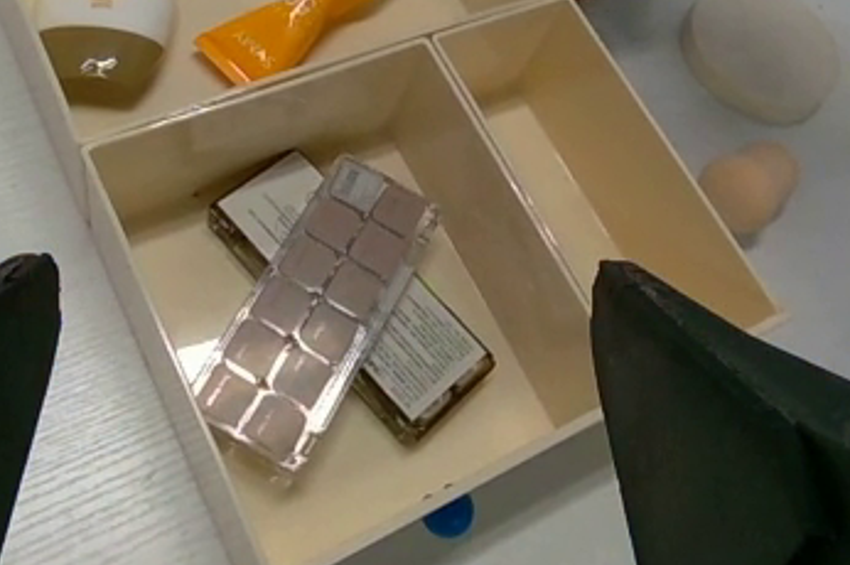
1. Would a coin placed midway between the orange tube and the cream bottle @ (x=109, y=1) be on the left of the cream bottle @ (x=109, y=1) in the photo?
no
2. With x growing to the right, is centre_x minus the speckled brown palette's x greater than zero?
yes
3. If this photo were turned upside down, would the cream bottle @ (x=109, y=1) show up to the left or right of the orange tube?
right
4. Suppose a fan blew on the speckled brown palette from the side that faces away from the centre of the picture. Which way would it get pushed, left or right?
right
5. Would the speckled brown palette have a bigger row number than the orange tube in an image array where row 0 is the top?
yes
